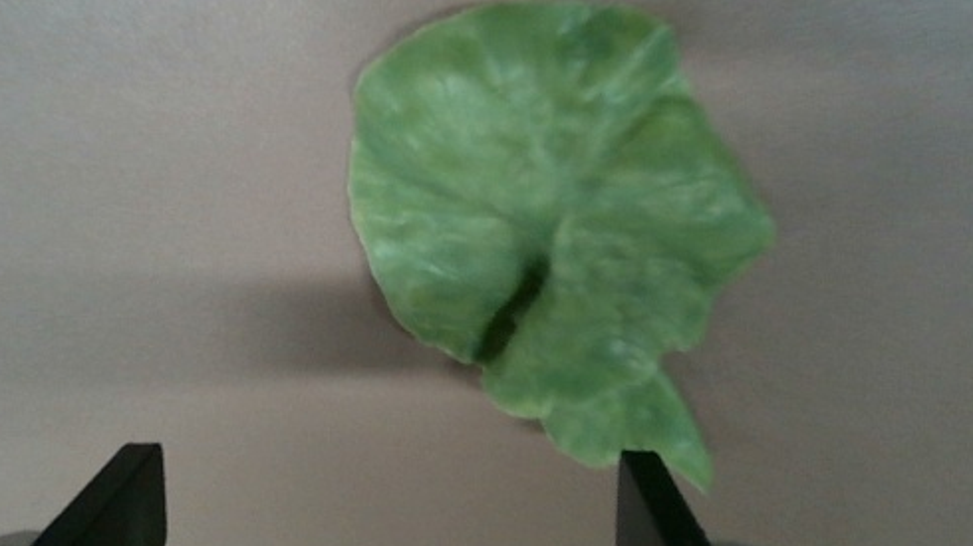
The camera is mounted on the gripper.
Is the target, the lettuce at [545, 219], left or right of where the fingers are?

right

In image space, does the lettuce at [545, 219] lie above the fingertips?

yes

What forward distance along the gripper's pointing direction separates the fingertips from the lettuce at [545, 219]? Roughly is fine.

around 4 centimeters

